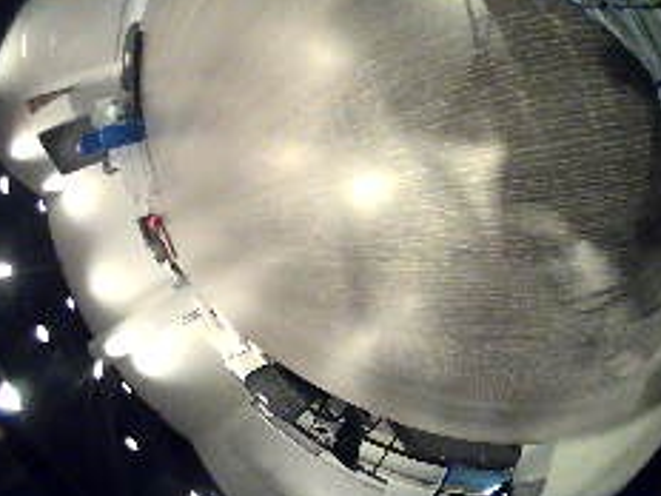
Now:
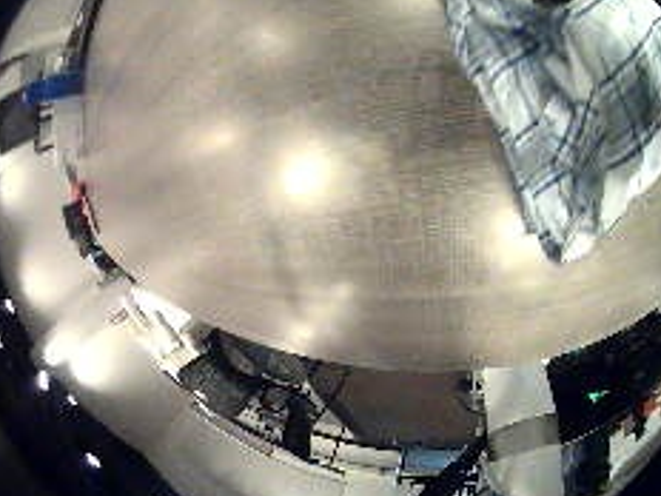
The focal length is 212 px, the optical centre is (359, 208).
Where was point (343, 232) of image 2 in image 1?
[410, 359]
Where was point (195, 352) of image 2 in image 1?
[261, 359]
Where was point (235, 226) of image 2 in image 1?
[309, 322]
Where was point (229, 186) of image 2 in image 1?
[302, 296]
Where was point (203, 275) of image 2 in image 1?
[280, 337]
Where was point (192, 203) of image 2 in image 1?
[268, 291]
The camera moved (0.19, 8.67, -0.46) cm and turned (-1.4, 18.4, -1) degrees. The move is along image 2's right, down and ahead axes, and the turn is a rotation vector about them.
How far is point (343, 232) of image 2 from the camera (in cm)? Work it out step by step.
In image 1: (410, 359)
Lens distortion: too large to triangulate
Depth ≈ 13.8 cm
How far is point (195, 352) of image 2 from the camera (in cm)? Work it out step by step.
In image 1: (261, 359)
Lens distortion: too large to triangulate
Depth ≈ 80.8 cm
